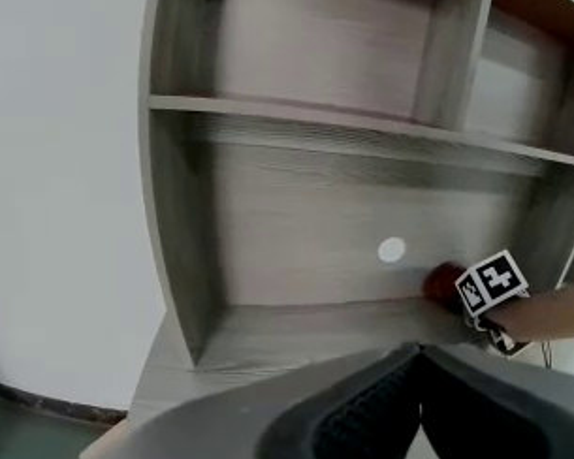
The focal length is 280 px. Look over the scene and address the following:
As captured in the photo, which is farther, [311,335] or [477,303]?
[311,335]

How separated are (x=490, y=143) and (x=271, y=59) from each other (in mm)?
297

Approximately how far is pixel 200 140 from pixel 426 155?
1.063 ft

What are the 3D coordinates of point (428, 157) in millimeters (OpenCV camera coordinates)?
(209, -112, 386)

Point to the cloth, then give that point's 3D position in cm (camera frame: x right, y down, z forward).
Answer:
(445,284), at (27.8, 10.9, 45.9)

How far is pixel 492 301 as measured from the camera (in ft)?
1.00

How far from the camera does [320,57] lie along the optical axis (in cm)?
34.2

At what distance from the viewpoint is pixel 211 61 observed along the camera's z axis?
0.35 meters

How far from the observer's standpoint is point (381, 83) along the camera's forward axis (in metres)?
0.35

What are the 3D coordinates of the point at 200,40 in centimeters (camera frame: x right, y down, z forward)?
(-12.6, -23.0, 34.0)

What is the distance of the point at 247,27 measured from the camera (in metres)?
0.33

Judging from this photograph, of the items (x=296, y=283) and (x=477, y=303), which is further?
(x=296, y=283)

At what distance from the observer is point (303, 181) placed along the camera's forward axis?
1.377ft

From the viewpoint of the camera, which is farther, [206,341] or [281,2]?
[206,341]

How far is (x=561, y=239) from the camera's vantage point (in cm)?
34.5

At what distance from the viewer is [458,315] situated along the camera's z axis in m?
0.46

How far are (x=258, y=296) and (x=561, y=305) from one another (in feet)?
1.52

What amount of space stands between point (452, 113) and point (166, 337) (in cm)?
50.8
